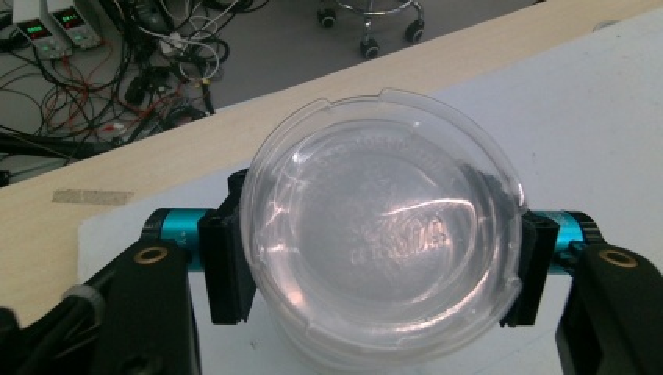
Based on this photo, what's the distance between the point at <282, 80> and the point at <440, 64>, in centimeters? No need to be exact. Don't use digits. Ninety centimetres.
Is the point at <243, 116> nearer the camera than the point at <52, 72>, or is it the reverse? The point at <243, 116>.
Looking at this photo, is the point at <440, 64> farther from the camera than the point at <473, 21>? No.
